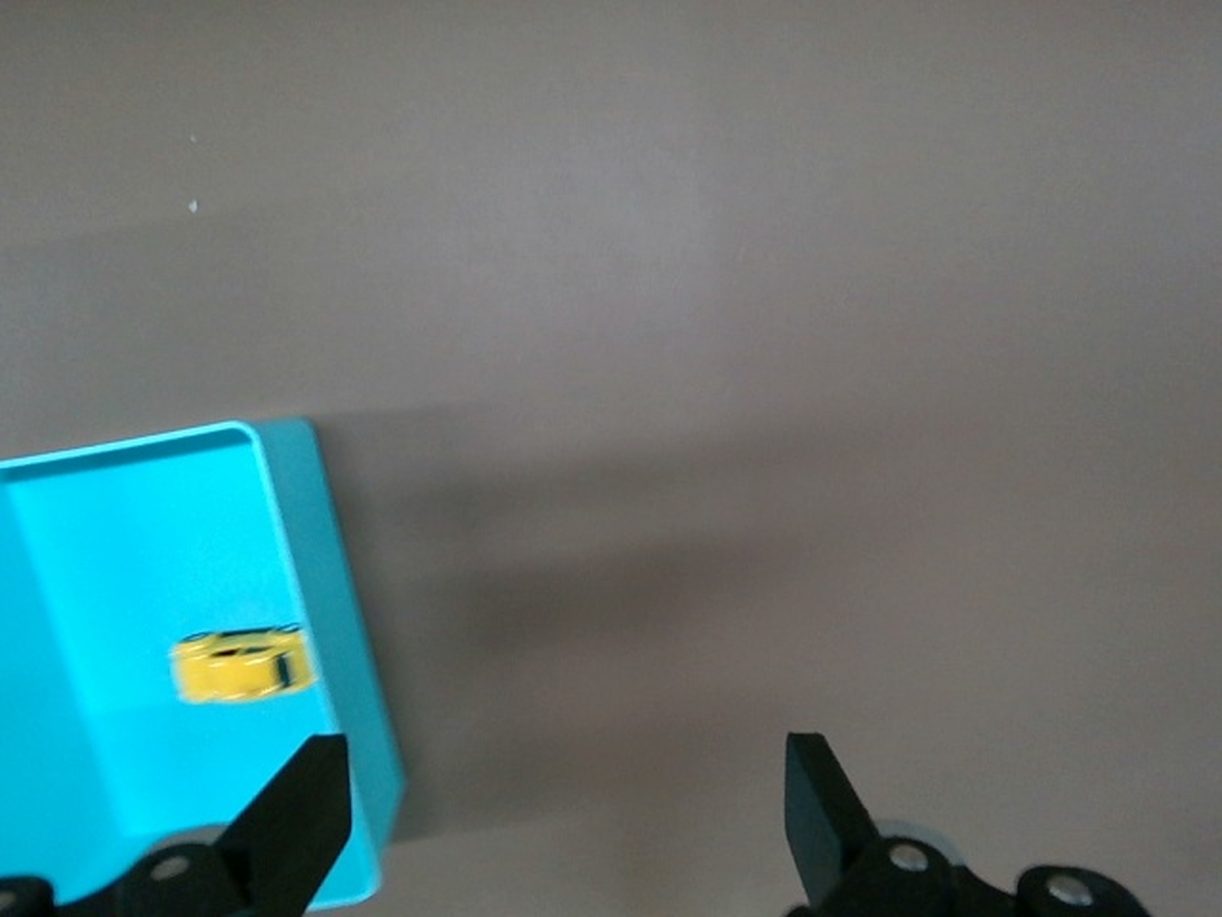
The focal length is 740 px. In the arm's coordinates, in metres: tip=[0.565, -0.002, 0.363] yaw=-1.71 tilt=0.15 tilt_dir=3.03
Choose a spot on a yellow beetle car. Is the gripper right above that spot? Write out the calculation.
Yellow beetle car: at (231, 667)
Where the gripper would land: (599, 438)
Gap right in the image ≈ -0.248 m
Gap up in the image ≈ -0.140 m
Image right, in the arm's axes = (cos(yaw), sin(yaw)) = (cos(-1.71), sin(-1.71)) = (-0.139, -0.990)
Image up, in the arm's axes = (-sin(yaw), cos(yaw)) = (0.990, -0.139)
Move = gap right × image right + gap up × image up = -0.248 × (-0.139, -0.990) + (-0.140) × (0.990, -0.139) = (-0.104, 0.265) m
Target = tip + move = (0.565, -0.002) + (-0.104, 0.265) = (0.461, 0.263) m
Distance to move = √((-0.104)² + 0.265²) = 0.285 m
Lined up (within 0.02 m)? 0.285 ≥ 0.02, so no
